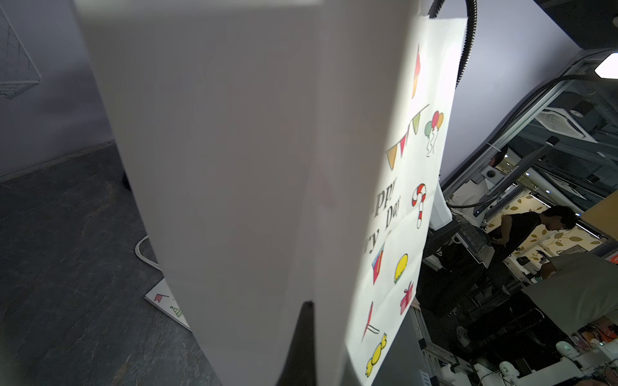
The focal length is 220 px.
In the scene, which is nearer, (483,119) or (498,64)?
(498,64)

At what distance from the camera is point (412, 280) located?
20.3 cm

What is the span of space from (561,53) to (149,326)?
1.17m

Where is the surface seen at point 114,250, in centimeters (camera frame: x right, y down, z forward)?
(-42.5, 12.2, 46.6)

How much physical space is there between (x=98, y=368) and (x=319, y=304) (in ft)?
1.55

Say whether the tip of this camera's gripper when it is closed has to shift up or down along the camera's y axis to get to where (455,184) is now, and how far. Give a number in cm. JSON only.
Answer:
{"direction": "up", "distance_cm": 6.9}

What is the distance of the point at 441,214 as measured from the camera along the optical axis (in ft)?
1.53

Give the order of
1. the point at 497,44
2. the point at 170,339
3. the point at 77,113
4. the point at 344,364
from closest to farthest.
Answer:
the point at 344,364 → the point at 170,339 → the point at 77,113 → the point at 497,44

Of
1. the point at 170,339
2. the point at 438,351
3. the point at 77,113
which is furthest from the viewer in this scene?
the point at 438,351

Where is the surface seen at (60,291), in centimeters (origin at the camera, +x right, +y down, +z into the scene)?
(-43.8, 16.6, 37.7)

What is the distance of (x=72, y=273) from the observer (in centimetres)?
40.2

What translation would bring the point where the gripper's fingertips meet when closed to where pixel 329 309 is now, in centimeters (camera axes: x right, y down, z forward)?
(0.8, 0.0, 0.3)

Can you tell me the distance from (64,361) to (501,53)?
112.7cm

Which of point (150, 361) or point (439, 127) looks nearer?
point (439, 127)

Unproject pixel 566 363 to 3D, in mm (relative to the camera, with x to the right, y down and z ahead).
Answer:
(833, 529, 705)

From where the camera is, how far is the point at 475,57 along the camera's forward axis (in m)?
0.62

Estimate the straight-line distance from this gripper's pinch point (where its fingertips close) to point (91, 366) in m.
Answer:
0.47

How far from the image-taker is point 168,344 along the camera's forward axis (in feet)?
1.34

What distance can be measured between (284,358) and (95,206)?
0.63 meters

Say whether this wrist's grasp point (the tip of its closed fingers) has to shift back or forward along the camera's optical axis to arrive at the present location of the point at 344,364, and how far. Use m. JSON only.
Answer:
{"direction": "back", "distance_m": 0.033}

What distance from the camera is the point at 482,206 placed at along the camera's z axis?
0.59 metres

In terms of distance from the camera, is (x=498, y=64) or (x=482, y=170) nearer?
(x=498, y=64)

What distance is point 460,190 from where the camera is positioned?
763 millimetres

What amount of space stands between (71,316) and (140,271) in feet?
0.37

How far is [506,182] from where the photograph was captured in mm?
578

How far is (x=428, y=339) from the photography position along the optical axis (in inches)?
32.93

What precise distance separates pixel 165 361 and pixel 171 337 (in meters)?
0.04
